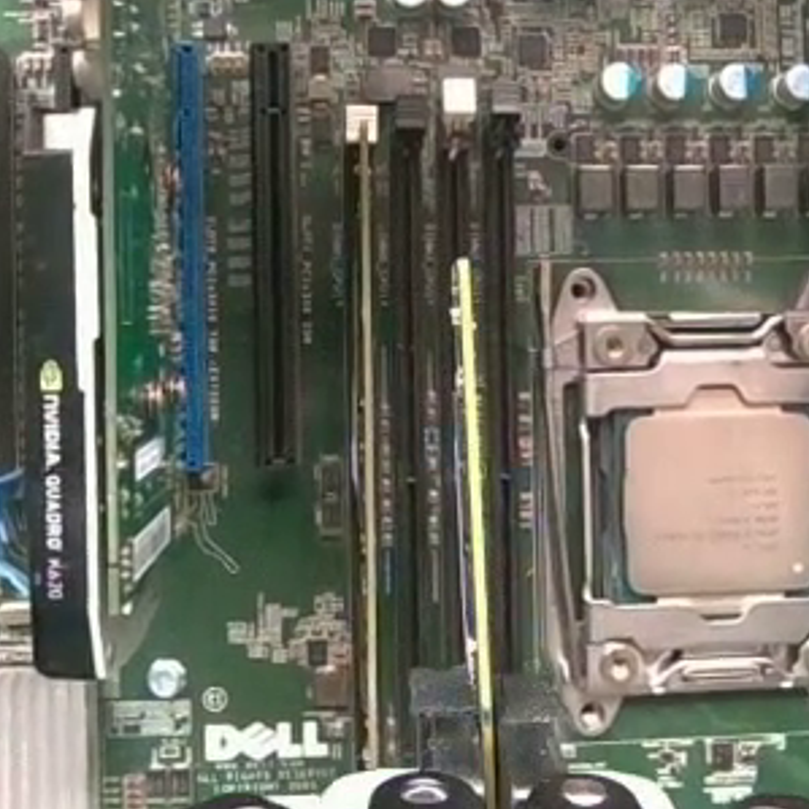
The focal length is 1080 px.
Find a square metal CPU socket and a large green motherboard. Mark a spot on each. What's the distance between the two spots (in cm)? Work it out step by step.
Square metal CPU socket: at (723, 482), depth ~ 23.3 cm
Large green motherboard: at (704, 198), depth ~ 23.9 cm
Difference in the image plane ~ 6.2 cm
Depth difference = 23.9 - 23.3 = 0.6 cm
Distance = sqrt(difference in the image plane**2 + depth difference**2) = sqrt(6.2**2 + 0.6**2) = 6.2 cm
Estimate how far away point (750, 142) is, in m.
0.241
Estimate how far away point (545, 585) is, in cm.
23.5
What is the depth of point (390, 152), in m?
0.228
